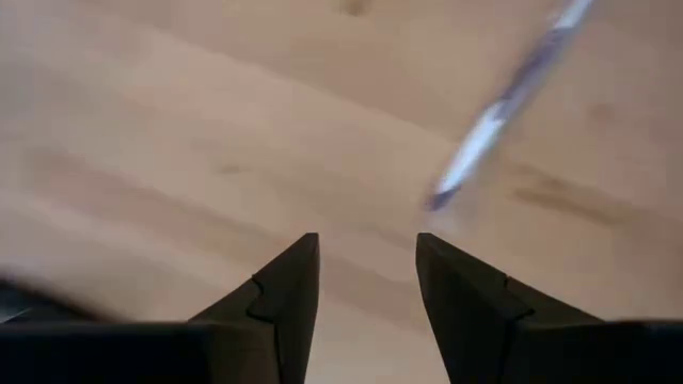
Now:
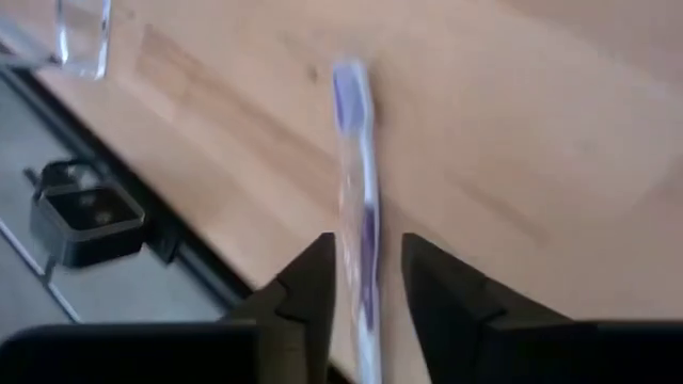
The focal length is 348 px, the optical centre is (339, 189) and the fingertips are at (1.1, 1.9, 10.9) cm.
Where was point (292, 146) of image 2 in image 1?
[225, 227]
